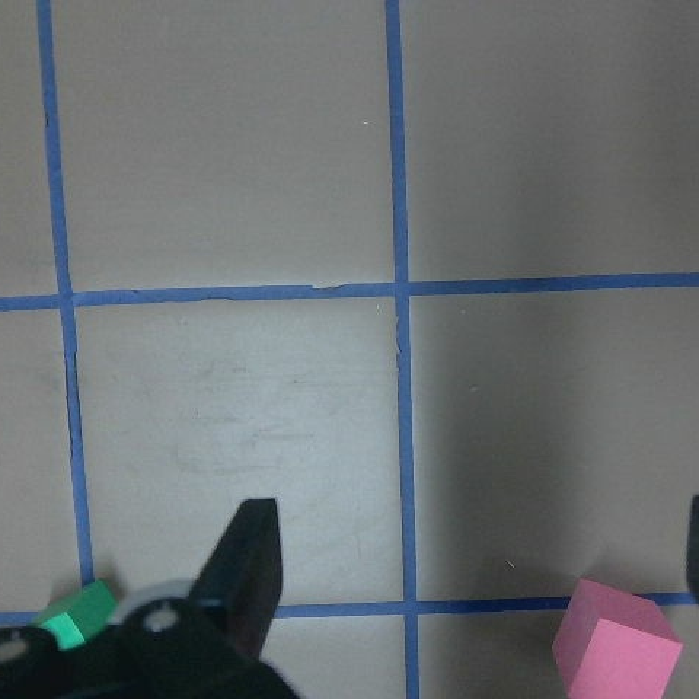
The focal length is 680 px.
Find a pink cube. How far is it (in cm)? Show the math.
Pixel: (616, 656)
Edge pixels: (558, 631), (674, 671)
Apparent size = sqrt((674 - 558)**2 + (671 - 631)**2) = 123 px
Actual size ~ 8.2 cm
Depth = focal length * actual size / apparent size = 680 * 8.2 / 123 = 45.3 cm
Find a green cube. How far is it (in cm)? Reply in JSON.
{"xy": [77, 625], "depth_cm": 45.2}
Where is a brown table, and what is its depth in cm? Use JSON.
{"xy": [233, 144], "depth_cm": 46.8}
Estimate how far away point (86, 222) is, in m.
0.47
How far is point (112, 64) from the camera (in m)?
0.46
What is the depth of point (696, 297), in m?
0.48
